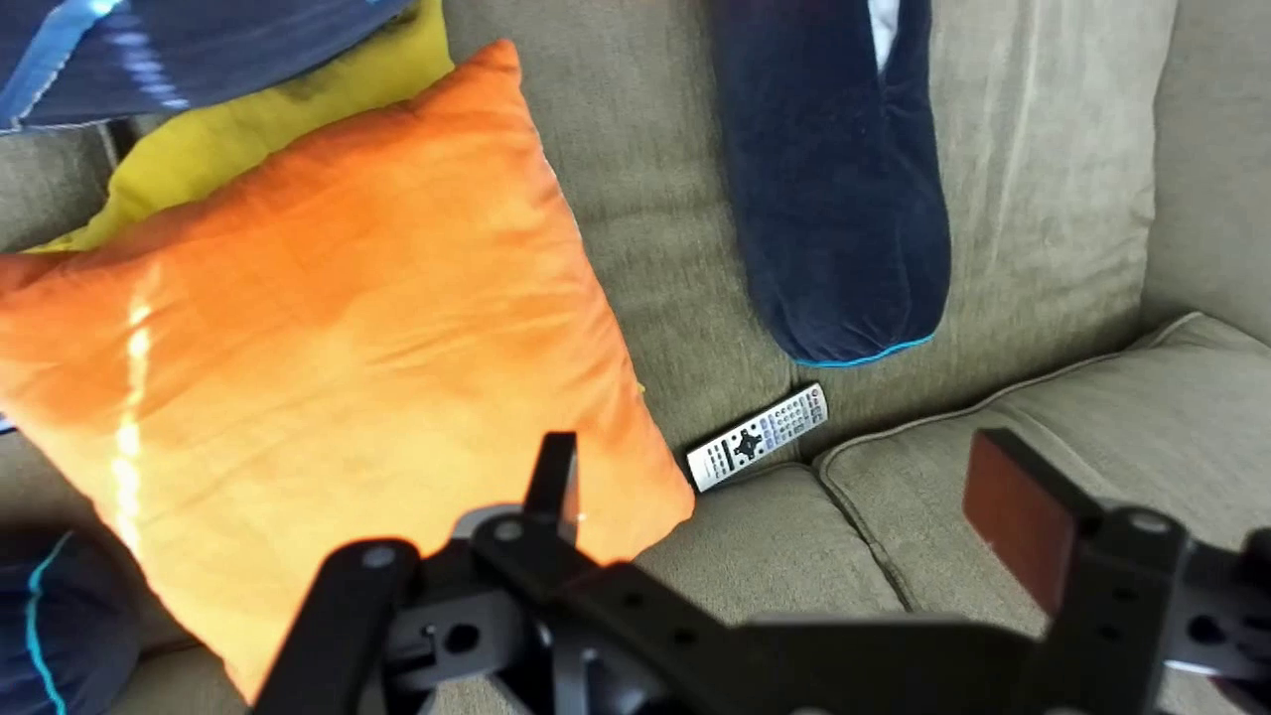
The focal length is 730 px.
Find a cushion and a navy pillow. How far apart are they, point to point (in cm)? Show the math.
Cushion: at (1145, 420), depth ≈ 90.2 cm
Navy pillow: at (840, 216), depth ≈ 66.0 cm
Difference across the image ≈ 48.7 cm
Depth difference = 90.2 - 66.0 = 24.2 cm
Total distance = sqrt(difference across the image^2 + depth difference^2) = sqrt(48.7^2 + 24.2^2) = 54.4 cm
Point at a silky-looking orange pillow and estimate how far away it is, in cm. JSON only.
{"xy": [298, 368], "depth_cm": 43.3}
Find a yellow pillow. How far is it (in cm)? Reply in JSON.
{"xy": [213, 140], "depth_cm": 54.2}
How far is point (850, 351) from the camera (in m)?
0.739
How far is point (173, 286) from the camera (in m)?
0.416
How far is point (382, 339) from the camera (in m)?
0.444
